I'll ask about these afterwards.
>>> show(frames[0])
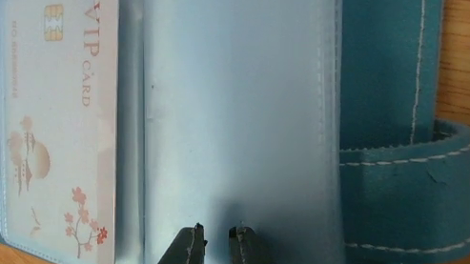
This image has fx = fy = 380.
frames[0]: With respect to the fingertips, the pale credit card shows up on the left side of the frame.
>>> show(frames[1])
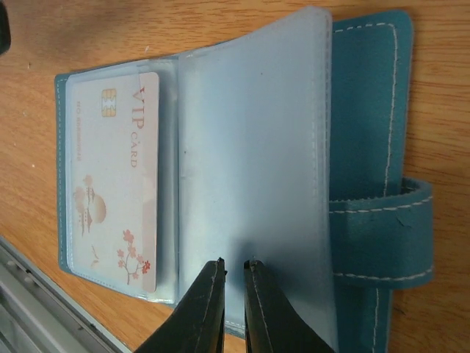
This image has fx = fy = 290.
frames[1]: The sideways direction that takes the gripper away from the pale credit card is right.
